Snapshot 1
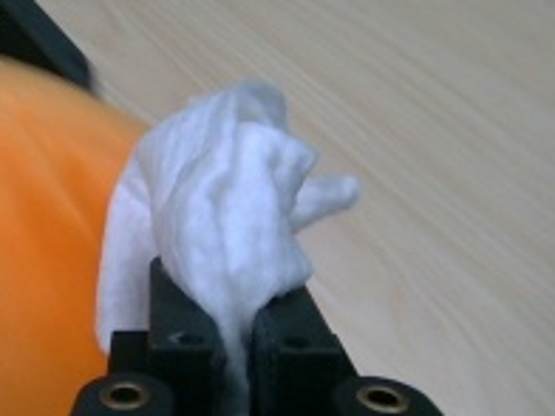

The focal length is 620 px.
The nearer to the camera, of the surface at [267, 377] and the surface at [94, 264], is the surface at [267, 377].
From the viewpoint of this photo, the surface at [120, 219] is 97 millimetres away.
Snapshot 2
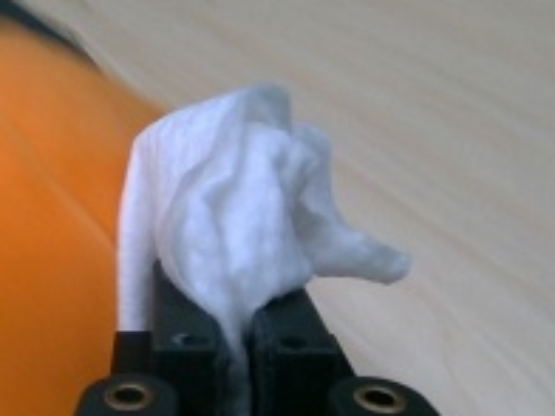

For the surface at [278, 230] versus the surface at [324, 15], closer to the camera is the surface at [278, 230].
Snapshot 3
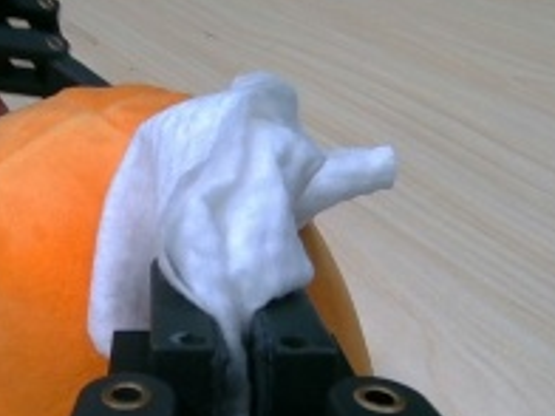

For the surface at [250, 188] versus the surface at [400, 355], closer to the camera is the surface at [250, 188].
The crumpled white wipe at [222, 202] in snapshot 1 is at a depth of 90 millimetres.
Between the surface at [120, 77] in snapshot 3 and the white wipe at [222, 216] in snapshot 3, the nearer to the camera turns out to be the white wipe at [222, 216] in snapshot 3.
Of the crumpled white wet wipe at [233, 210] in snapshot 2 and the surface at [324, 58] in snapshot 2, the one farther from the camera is the surface at [324, 58] in snapshot 2.
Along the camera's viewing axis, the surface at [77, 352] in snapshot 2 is 93 millimetres out.
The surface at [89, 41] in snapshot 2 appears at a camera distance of 362 millimetres.
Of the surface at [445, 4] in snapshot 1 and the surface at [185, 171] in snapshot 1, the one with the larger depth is the surface at [445, 4] in snapshot 1.
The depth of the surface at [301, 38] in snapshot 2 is 357 millimetres.
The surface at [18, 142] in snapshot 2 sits 114 millimetres from the camera.
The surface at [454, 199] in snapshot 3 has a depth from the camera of 295 millimetres.
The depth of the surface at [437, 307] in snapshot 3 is 252 millimetres.
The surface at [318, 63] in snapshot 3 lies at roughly 382 millimetres from the camera.
